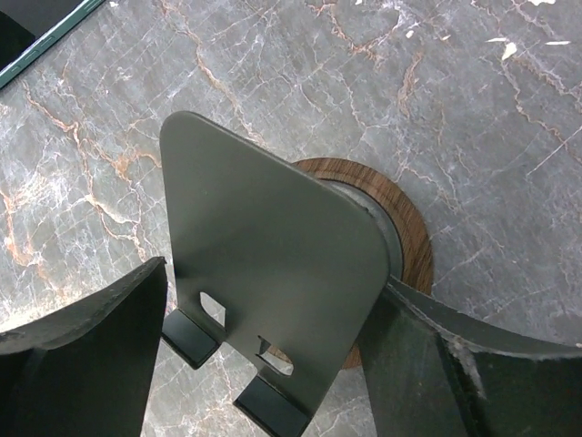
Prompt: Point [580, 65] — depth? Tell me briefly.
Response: Point [580, 65] sits 16.7 cm from the camera.

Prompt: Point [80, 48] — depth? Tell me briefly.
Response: Point [80, 48] sits 23.8 cm from the camera.

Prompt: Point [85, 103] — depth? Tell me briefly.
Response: Point [85, 103] sits 23.1 cm from the camera.

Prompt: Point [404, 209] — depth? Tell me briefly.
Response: Point [404, 209] sits 16.9 cm from the camera.

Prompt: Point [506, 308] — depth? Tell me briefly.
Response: Point [506, 308] sits 16.1 cm from the camera.

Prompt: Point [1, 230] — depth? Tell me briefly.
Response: Point [1, 230] sits 23.4 cm from the camera.

